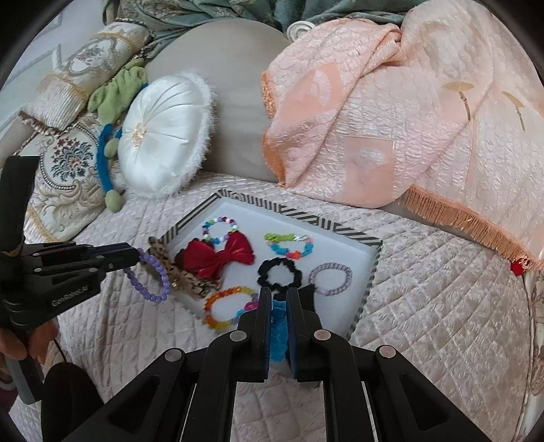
**Question:** Tell me if the point at (337,291) is farther away than the point at (186,233).
**Answer:** No

**Question:** Any idea how far the point at (415,218) is from the point at (407,90) in centimetres? Digits only.
**Answer:** 25.6

**Question:** How do the point at (379,295) and the point at (415,218) compare, which is closer to the camera?
**Answer:** point at (379,295)

**Question:** distance camera the point at (407,90)
Measure in centimetres. Digits only.
**Answer:** 24.8

